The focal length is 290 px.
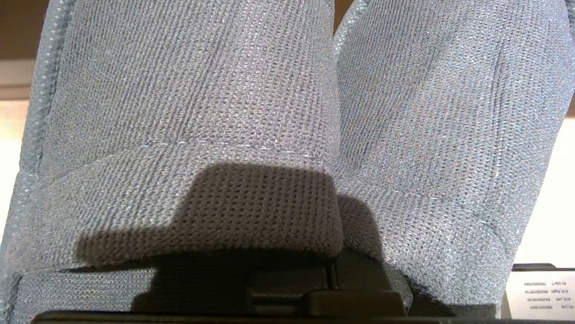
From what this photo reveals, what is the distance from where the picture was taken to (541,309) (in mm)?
395

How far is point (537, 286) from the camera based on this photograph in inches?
15.76

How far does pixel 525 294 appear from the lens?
15.72 inches

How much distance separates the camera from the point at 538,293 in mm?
399

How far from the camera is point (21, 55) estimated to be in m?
0.77

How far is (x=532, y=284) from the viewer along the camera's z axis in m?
0.40
